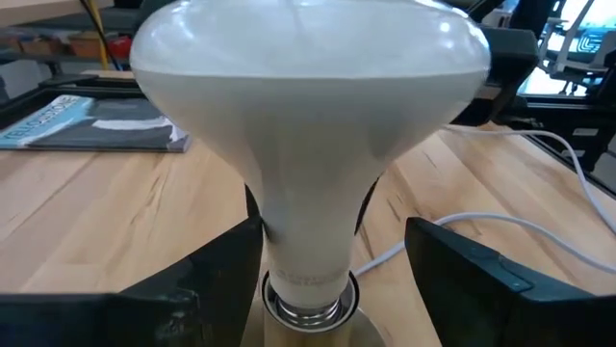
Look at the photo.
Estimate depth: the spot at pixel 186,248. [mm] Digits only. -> 245
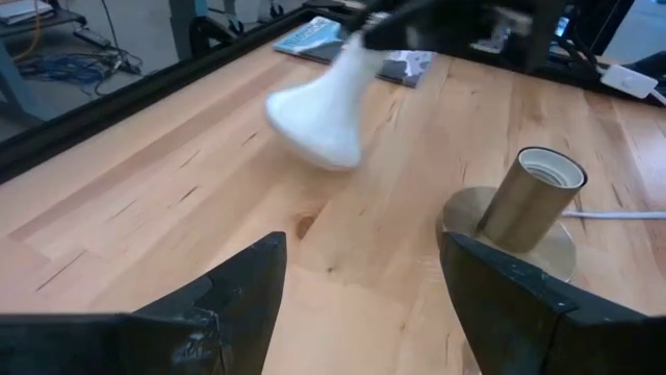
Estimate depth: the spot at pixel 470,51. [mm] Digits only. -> 521
